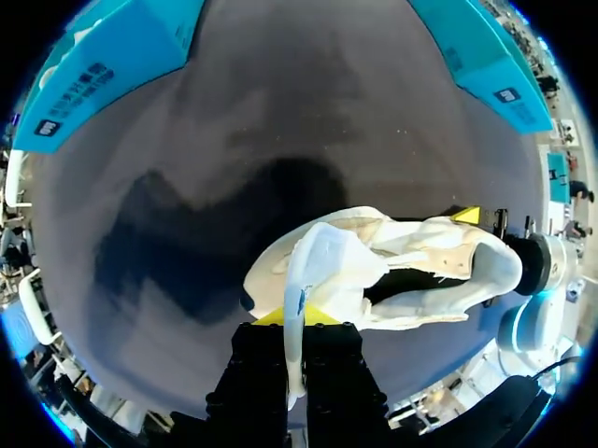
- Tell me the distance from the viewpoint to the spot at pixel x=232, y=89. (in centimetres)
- 16.3 cm
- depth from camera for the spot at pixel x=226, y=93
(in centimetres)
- 16.4 cm
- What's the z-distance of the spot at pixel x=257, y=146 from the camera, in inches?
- 7.0 in
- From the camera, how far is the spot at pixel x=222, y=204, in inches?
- 7.2 in
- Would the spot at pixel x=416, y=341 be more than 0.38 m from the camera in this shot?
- no
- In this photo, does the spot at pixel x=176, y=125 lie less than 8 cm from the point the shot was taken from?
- no
